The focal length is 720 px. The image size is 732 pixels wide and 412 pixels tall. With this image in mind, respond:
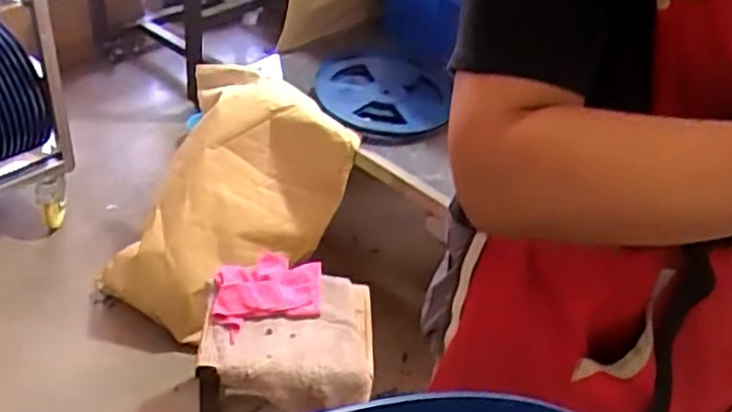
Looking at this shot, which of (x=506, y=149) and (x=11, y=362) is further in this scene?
(x=11, y=362)

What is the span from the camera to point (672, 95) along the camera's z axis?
1.765 feet

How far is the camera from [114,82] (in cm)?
251.4

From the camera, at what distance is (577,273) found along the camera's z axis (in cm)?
64.6

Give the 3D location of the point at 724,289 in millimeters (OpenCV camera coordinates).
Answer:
(318, 74, 643)

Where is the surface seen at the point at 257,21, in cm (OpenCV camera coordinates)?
(-39.2, -66.2, 257.4)

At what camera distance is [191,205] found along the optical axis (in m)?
1.530

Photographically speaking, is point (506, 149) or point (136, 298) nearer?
point (506, 149)

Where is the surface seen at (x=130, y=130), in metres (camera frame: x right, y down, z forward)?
(-0.726, -0.233, 2.204)

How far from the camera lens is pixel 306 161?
59.60 inches

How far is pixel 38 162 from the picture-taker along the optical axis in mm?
1772

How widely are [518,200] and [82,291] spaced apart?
1485 millimetres

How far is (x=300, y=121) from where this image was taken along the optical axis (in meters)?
1.512

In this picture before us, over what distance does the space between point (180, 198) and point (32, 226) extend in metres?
0.598

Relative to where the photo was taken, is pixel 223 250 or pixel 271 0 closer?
pixel 223 250

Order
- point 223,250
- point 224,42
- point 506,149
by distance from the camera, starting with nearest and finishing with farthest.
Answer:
point 506,149 → point 223,250 → point 224,42

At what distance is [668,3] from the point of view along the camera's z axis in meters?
0.482

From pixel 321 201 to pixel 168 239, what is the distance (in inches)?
13.25

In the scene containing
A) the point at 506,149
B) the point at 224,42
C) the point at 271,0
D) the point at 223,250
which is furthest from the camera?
the point at 224,42

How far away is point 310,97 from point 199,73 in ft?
1.079

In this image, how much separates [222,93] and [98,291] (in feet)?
1.796

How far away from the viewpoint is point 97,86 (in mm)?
2525

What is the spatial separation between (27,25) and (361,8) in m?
0.790
